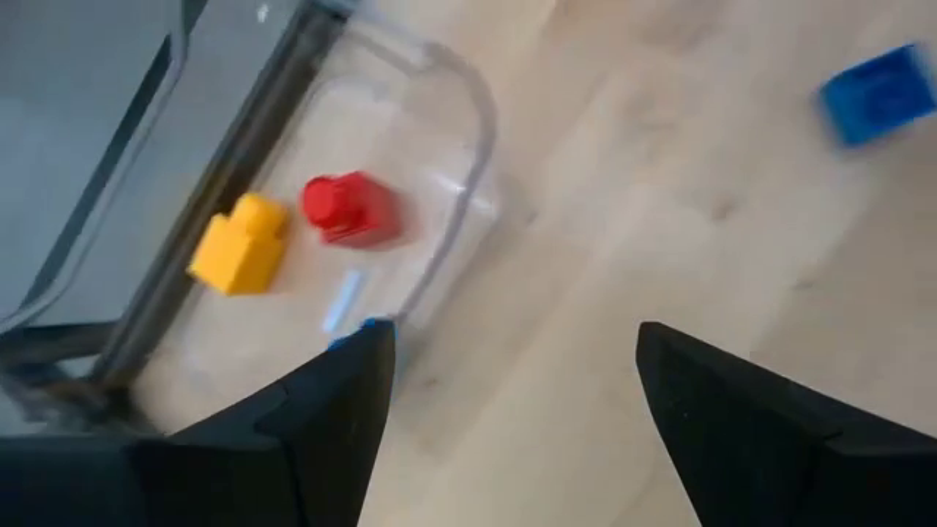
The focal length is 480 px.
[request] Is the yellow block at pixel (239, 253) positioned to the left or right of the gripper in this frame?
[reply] left
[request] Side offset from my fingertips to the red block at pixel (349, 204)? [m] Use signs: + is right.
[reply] -0.071
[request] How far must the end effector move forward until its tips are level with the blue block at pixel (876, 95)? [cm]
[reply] 12.5
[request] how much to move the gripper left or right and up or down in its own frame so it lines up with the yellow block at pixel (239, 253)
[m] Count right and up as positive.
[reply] -0.144, -0.029
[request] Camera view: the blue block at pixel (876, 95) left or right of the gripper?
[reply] right
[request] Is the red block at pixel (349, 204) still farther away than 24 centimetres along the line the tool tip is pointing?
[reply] No.
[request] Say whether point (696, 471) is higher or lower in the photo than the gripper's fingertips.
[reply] Lower.
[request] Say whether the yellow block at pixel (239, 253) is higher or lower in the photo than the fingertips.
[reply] Higher.
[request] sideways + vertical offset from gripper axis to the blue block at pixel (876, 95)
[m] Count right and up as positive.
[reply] 0.168, 0.056
